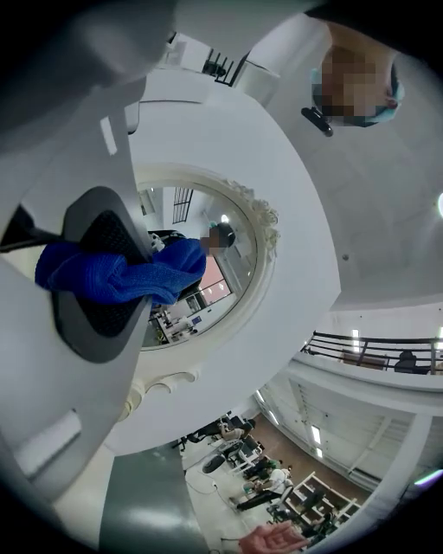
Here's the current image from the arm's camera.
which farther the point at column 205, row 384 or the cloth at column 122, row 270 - the point at column 205, row 384
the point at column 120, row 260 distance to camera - 7.6cm
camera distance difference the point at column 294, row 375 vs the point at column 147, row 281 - 183.2cm
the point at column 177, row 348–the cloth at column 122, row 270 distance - 25.5cm
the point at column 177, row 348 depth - 26.7cm
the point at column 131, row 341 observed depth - 6.4cm
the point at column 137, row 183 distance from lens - 30.5cm
